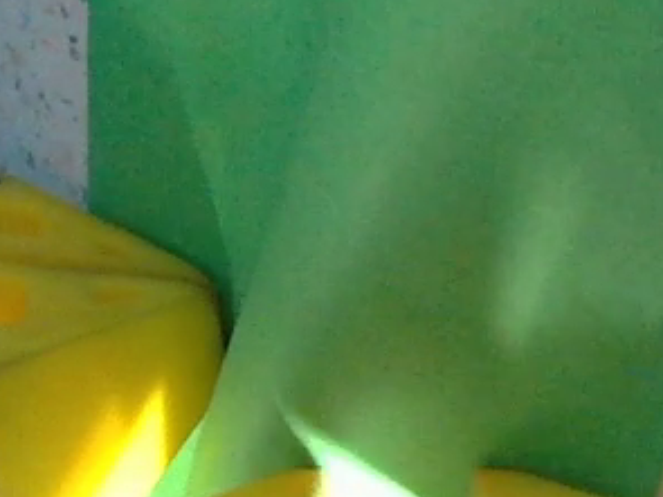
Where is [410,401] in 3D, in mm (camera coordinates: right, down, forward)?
(9, 16, 95)

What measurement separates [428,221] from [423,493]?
0.102 ft

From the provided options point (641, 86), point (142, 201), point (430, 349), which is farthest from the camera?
point (142, 201)

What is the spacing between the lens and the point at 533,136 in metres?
0.078

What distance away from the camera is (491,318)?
86 millimetres

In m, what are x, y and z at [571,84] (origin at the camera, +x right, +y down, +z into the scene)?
(0.021, -0.014, 0.074)

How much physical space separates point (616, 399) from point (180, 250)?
61 millimetres

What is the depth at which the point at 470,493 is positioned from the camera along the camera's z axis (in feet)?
0.306

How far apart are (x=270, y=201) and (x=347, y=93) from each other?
0.020 metres

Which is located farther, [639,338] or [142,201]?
[142,201]

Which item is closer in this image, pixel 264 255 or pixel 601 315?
pixel 601 315

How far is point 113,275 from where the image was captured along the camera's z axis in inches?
4.17

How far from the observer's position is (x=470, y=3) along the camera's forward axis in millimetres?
78

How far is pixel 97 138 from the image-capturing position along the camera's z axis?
122 millimetres

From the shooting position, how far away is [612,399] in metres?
0.081

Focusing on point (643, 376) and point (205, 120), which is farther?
point (205, 120)

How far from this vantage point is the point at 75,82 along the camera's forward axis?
127 mm

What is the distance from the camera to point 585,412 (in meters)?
0.083

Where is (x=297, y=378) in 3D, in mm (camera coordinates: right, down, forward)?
(-4, 15, 104)

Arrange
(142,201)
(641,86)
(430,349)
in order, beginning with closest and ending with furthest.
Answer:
1. (641,86)
2. (430,349)
3. (142,201)

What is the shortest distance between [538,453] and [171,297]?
0.045 meters
